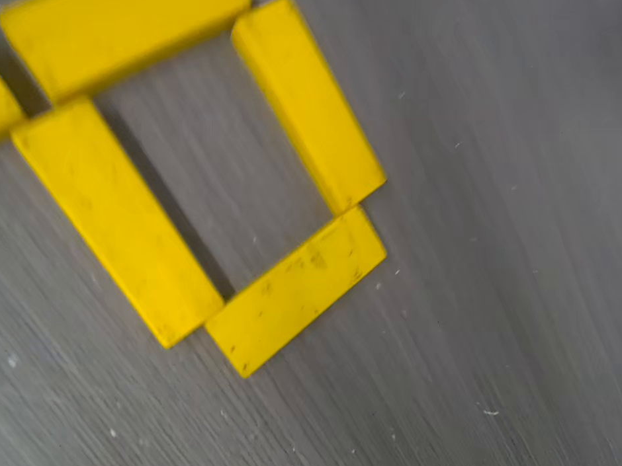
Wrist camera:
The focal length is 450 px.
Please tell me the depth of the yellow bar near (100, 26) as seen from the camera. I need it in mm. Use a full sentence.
The yellow bar near (100, 26) sits 171 millimetres from the camera.
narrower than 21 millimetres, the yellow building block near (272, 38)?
no
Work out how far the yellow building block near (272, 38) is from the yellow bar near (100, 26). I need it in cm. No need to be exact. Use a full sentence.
The yellow building block near (272, 38) and the yellow bar near (100, 26) sit about 7 centimetres from each other.
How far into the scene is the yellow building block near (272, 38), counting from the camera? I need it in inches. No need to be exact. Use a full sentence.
The camera is separated from the yellow building block near (272, 38) by 8 inches.
